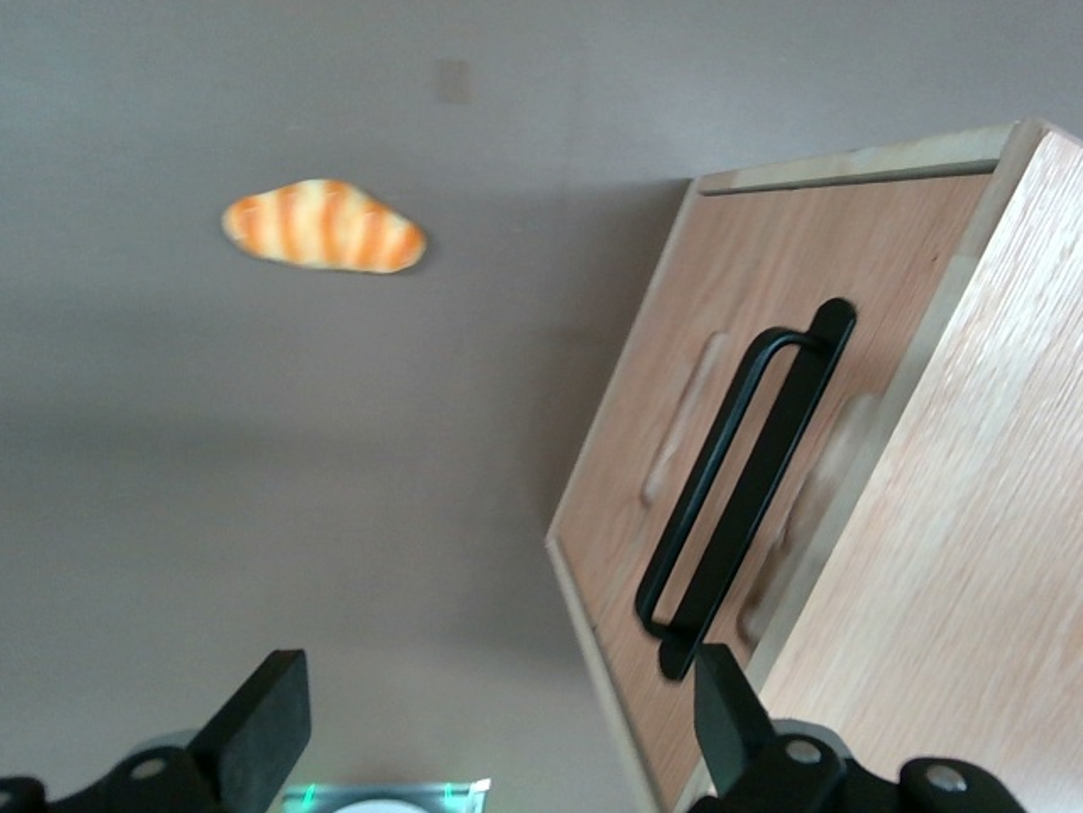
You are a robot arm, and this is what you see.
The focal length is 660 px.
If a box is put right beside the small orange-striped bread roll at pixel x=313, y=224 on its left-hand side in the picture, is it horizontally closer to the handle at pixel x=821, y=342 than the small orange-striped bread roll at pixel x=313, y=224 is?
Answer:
No
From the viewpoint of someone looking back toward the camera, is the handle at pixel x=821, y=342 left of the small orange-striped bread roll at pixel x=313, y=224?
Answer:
Yes
